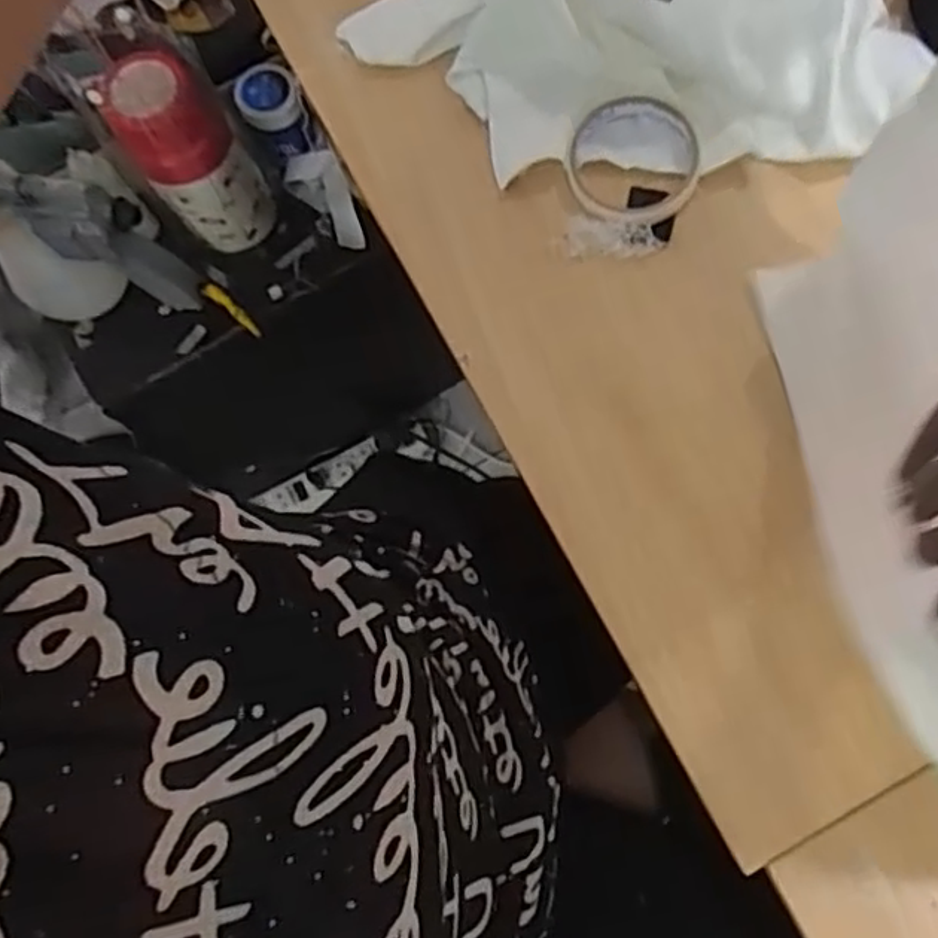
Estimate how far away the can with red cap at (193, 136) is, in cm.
84.4
